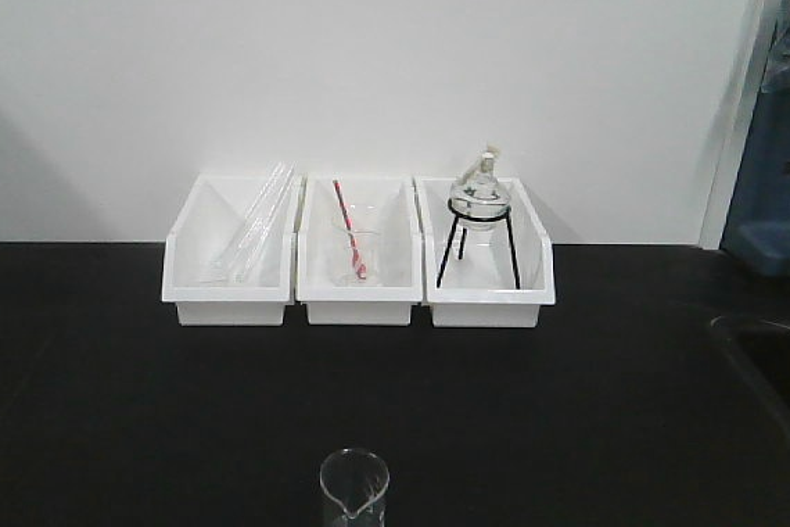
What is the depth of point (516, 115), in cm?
97.1
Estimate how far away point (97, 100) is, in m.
0.97
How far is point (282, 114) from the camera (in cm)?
97.2
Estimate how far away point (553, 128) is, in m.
0.98
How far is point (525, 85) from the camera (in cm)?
95.2
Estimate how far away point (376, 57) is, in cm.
94.1
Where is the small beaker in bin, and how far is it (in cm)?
(344, 271), 96.6 cm
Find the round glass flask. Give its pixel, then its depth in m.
(478, 197), 0.906 m
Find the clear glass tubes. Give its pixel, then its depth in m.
(259, 226), 1.004 m
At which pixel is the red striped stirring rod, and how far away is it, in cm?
(361, 268), 96.2 cm
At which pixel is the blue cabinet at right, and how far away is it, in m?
(761, 226), 1.001 m
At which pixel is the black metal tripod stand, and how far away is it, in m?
(462, 237), 1.022 m
